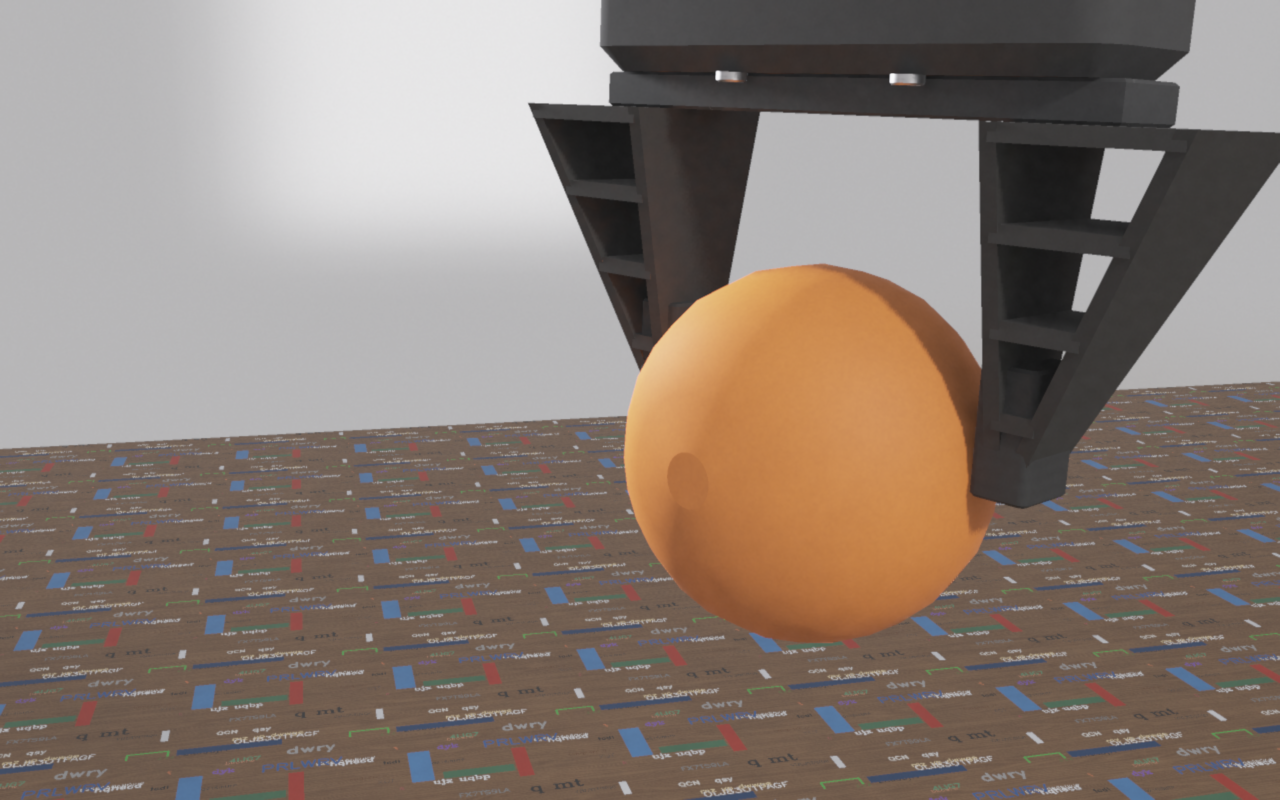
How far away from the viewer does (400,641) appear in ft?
8.672

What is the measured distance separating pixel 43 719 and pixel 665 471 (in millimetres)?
2403

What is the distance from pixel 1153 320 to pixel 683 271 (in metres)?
0.083

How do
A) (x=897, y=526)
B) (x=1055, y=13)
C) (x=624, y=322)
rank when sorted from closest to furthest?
(x=1055, y=13)
(x=897, y=526)
(x=624, y=322)

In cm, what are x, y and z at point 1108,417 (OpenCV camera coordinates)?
(163.2, 6.1, 462.2)

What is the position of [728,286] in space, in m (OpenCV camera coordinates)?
(0.014, -0.018, 0.209)

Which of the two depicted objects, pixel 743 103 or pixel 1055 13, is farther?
pixel 743 103

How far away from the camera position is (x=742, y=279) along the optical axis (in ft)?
0.692

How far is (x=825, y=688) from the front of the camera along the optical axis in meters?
2.434

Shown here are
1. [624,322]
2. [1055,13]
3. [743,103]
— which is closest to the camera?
[1055,13]

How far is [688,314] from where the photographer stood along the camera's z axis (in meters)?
0.211

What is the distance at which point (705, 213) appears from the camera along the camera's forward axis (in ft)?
0.776

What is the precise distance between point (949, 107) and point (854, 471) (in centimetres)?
5.3

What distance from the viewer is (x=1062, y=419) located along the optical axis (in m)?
0.184

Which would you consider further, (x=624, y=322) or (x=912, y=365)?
(x=624, y=322)

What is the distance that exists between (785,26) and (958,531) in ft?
0.261

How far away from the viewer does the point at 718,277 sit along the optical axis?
24.2cm

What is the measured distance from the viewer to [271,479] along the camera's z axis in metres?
3.805

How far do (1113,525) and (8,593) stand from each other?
2.646m

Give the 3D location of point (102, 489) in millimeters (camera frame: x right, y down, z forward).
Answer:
(-1498, 249, 3699)

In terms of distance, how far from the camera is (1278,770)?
84.07 inches

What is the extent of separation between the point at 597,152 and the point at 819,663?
239.0 centimetres

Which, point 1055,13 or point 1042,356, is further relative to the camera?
point 1042,356
